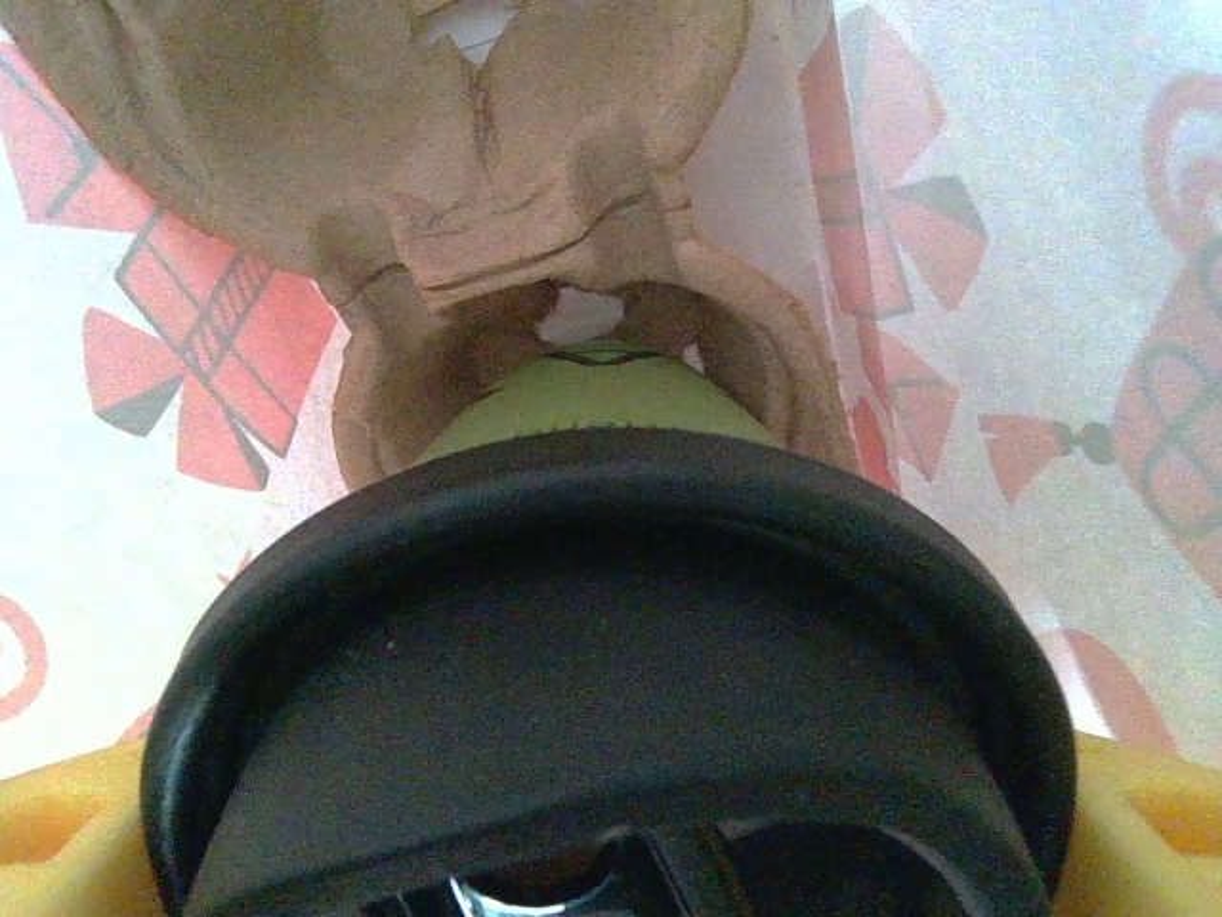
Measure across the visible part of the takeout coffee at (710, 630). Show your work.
Actual size ≈ 7.6 cm
Edge pixels: (195, 630), (1026, 630)
Size in the image = 1026 - 195 = 831 px
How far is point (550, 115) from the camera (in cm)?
14.3
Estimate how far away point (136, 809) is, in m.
0.076
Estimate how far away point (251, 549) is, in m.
0.208
